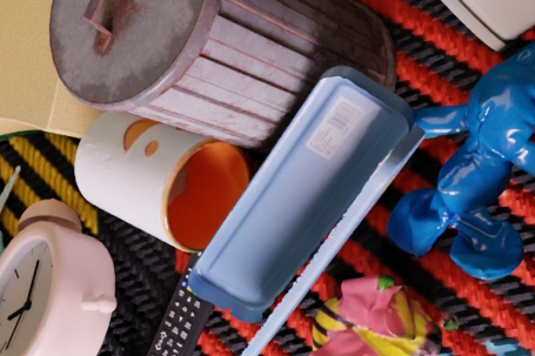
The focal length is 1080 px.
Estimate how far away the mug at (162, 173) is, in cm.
77.6
